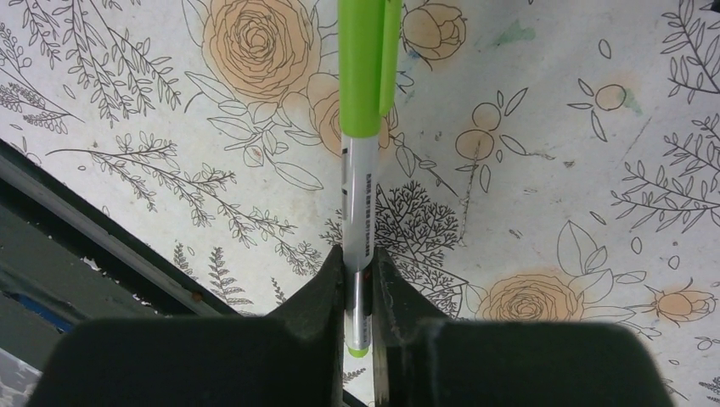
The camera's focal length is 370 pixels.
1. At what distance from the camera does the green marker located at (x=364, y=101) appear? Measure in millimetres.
That's 90 millimetres.
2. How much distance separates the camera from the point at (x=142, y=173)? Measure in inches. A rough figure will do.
6 inches, roughly.
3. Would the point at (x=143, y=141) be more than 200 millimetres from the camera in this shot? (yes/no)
No
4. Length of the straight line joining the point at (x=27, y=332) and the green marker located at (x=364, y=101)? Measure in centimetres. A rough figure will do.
I get 26 centimetres.
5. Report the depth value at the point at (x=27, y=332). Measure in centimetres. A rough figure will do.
It's roughly 22 centimetres from the lens.
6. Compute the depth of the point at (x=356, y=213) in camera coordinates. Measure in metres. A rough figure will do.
It's 0.11 metres away.
